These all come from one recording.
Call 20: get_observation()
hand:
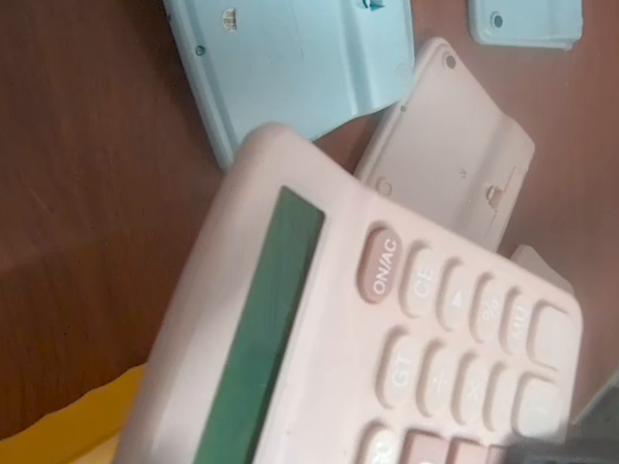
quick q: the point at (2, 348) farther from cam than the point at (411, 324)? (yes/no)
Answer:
yes
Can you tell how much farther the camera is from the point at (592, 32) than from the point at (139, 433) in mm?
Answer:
378
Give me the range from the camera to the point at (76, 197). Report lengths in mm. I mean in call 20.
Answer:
245
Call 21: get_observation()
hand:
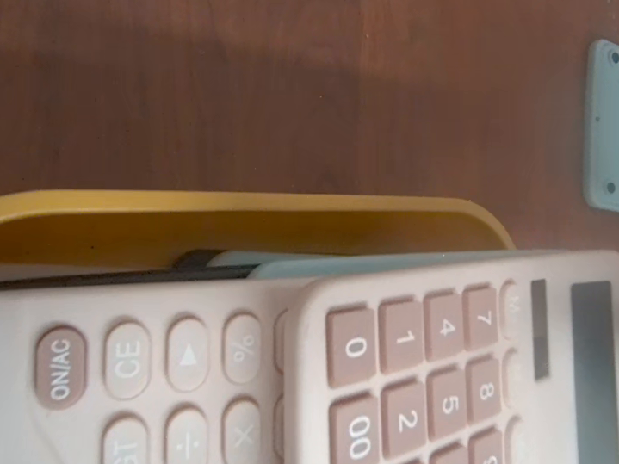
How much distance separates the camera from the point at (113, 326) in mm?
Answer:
149
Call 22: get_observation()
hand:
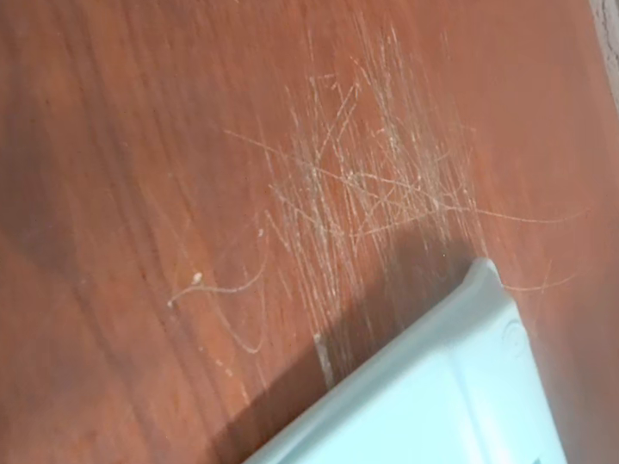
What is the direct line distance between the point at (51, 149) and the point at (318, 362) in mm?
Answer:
90
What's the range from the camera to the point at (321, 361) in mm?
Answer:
181
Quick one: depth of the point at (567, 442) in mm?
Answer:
276
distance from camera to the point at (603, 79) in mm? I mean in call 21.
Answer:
389
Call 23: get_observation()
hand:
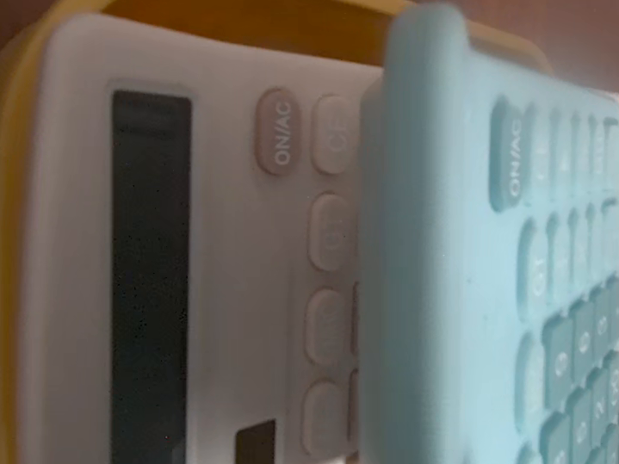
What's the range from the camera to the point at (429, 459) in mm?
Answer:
76
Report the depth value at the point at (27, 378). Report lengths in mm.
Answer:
107
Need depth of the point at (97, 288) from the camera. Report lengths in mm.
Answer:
111
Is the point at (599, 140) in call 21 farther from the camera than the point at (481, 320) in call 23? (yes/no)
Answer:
yes
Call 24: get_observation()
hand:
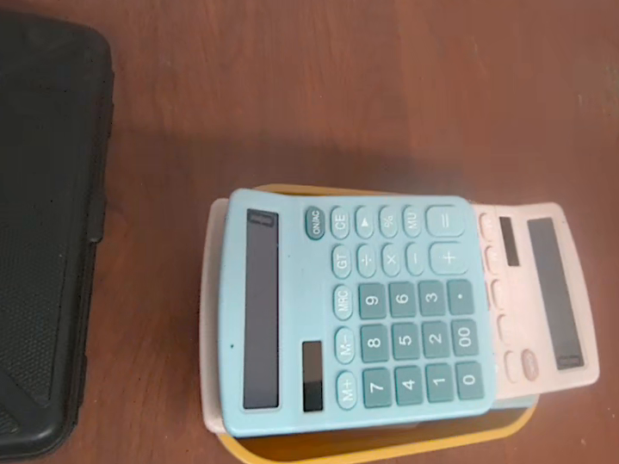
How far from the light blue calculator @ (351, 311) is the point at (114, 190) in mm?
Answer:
186
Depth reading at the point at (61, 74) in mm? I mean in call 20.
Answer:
237
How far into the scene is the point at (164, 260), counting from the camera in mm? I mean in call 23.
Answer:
118
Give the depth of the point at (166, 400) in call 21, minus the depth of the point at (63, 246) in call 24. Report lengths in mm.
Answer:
-189
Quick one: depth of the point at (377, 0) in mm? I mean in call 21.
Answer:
302
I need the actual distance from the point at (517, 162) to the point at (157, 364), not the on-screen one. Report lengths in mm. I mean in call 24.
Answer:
369
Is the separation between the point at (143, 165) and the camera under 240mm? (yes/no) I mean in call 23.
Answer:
yes
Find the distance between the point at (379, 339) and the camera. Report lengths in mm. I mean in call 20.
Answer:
147
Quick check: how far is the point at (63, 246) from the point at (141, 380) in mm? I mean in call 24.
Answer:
98
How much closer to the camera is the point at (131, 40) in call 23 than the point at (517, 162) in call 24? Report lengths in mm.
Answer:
447
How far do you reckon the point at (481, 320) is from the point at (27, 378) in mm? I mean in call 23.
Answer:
74
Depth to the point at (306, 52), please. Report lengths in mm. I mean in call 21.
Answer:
282
